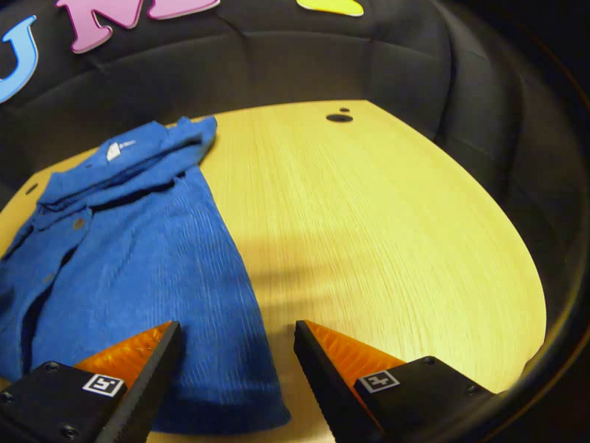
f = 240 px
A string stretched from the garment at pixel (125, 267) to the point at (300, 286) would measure 15.9 centimetres.
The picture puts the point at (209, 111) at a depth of 49.0 centimetres.
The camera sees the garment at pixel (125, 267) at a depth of 17.3 centimetres.
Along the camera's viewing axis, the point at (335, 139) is 36.2 centimetres out.
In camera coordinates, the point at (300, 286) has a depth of 17.5 centimetres.
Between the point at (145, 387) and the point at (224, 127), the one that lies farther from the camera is the point at (224, 127).
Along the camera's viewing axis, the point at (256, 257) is 19.6 centimetres out.
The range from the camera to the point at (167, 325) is 12.0 centimetres.
